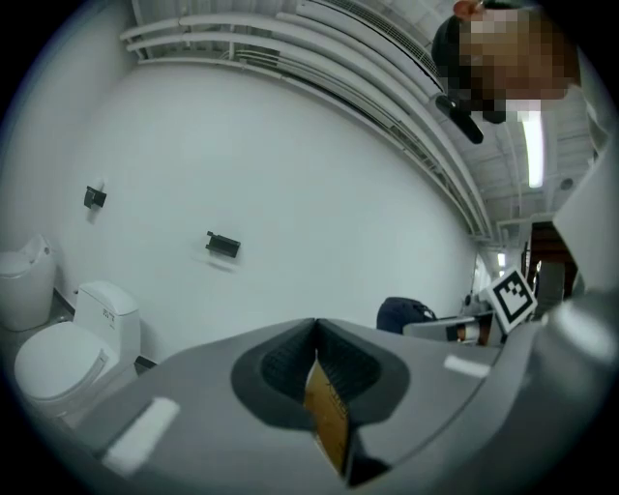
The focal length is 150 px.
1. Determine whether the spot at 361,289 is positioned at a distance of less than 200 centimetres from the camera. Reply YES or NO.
YES
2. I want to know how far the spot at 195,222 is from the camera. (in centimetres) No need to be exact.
70
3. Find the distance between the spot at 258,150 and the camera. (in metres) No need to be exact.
0.80
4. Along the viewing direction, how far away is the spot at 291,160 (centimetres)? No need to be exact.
88
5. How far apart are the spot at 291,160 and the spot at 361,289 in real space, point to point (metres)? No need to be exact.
1.05
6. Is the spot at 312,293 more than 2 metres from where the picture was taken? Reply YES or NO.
NO
